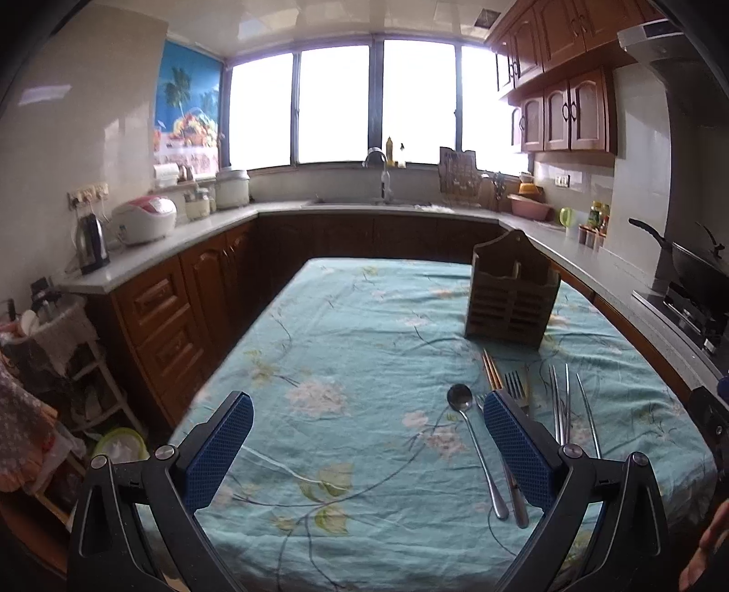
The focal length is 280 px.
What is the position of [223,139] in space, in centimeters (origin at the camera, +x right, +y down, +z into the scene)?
(-99.1, -118.9, 162.2)

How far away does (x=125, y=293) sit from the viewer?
0.676 m

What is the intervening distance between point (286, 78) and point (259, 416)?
94.07 inches

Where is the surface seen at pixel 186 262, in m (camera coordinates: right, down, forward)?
(-0.668, -0.176, 0.942)

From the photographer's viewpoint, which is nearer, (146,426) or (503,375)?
(503,375)

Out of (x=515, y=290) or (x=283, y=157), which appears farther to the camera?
(x=283, y=157)

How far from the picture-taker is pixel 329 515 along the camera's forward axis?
0.597 ft

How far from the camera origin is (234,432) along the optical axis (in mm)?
88

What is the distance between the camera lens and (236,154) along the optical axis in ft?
5.908

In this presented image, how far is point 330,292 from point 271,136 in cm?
197.1

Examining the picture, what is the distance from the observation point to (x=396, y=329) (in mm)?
428

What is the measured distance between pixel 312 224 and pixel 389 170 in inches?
29.62

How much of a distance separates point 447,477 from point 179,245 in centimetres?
106.3

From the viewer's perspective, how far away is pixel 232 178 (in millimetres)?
1503

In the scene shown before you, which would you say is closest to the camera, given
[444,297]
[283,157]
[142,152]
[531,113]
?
[444,297]

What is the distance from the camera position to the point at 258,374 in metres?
0.331

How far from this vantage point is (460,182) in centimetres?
170.5

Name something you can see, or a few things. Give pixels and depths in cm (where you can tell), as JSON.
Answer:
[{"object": "fork", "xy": [515, 387]}, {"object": "spoon", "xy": [476, 449], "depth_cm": 23.7}]
